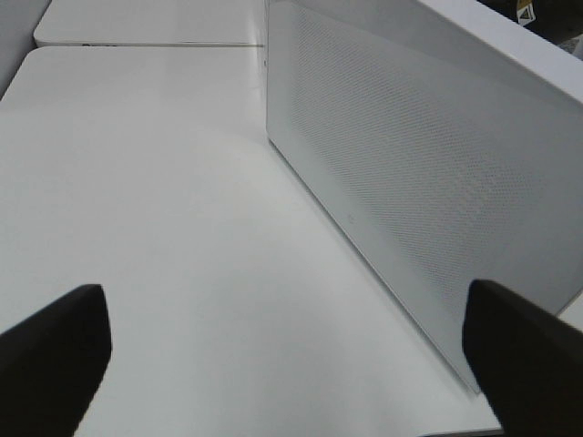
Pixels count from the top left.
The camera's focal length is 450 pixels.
how about the spot at pixel (187, 202), is it farther than 8.3 inches from the camera
(yes/no)
yes
Compute the depth of the spot at pixel (101, 123) in camera coordinates. Use inches. Digits only.
21.7
Camera distance of the spot at pixel (332, 138), in inches? Digits only.
15.5
